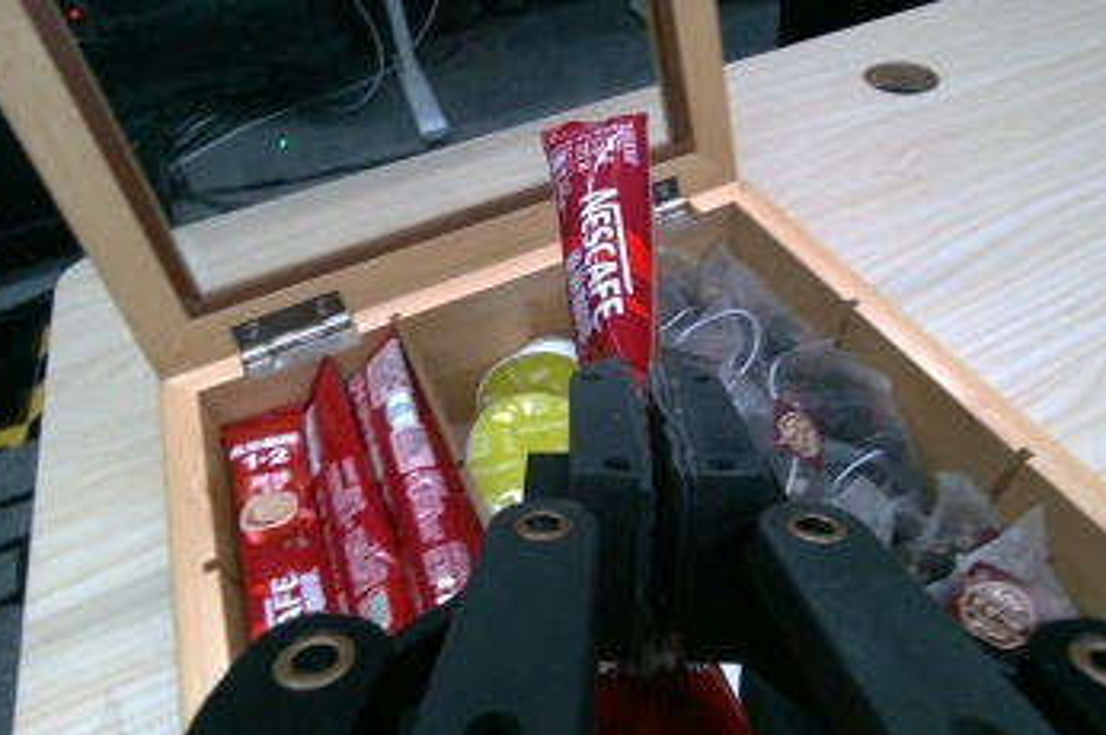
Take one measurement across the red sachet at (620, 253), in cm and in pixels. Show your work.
True span ~ 1.8 cm
Edge pixels: (568, 260), (654, 249)
Apparent span = sqrt((654 - 568)**2 + (260 - 249)**2) = 87 px
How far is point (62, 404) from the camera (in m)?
0.328
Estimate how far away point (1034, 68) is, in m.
0.475
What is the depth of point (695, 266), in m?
0.272
